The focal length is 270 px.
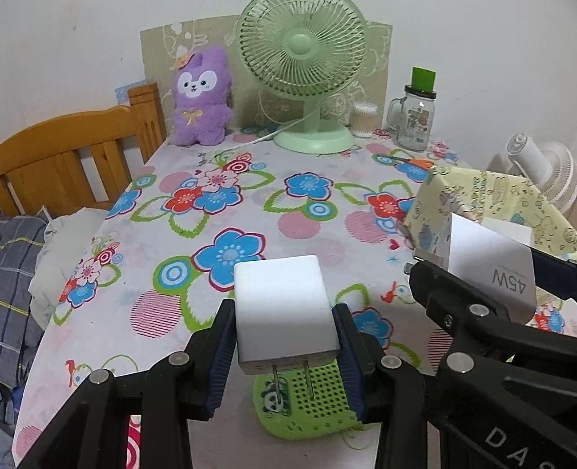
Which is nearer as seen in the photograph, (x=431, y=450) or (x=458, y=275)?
(x=458, y=275)

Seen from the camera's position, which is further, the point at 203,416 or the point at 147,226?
the point at 147,226

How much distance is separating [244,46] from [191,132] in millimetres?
220

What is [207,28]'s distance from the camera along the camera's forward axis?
0.466 metres

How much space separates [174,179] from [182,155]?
99mm

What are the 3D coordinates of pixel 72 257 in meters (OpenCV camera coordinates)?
(-0.383, 0.040, 0.373)

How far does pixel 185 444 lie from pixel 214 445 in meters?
0.154

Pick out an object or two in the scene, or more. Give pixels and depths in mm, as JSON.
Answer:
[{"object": "small white charger", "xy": [282, 309], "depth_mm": 104}]

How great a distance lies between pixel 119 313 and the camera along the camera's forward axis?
236 millimetres

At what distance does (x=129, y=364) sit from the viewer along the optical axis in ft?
0.641

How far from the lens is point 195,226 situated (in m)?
0.341

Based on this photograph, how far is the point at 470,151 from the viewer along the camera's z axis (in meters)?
0.700

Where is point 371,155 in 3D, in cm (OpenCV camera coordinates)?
(16.6, -15.8, 51.1)

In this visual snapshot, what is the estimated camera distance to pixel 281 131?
1.783 feet

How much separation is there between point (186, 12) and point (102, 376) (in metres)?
0.679

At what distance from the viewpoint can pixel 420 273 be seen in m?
0.107

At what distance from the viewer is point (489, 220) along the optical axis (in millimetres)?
291

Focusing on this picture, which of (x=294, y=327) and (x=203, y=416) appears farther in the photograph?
(x=294, y=327)
